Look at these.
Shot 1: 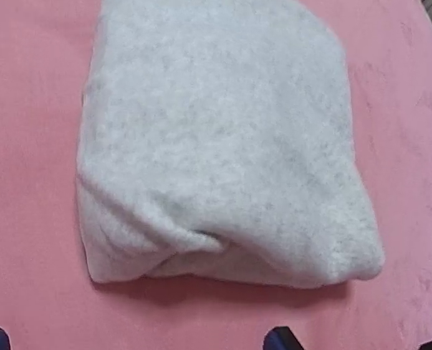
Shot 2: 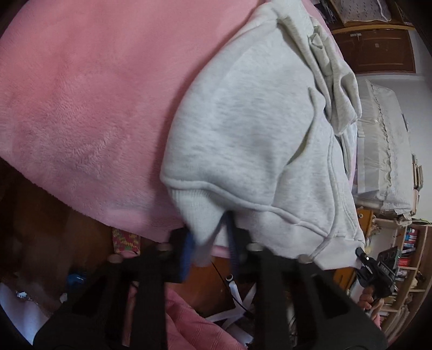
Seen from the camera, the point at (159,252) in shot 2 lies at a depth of 2.7 inches.
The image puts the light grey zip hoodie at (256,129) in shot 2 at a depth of 3.9 inches.
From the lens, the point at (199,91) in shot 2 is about 3.3 inches away.
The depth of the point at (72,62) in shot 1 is 14.9 inches.
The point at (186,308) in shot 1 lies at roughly 12.2 inches from the camera.
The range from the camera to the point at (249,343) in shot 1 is 12.2 inches.
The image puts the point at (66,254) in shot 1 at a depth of 11.8 inches.
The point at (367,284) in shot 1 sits 14.2 inches from the camera.
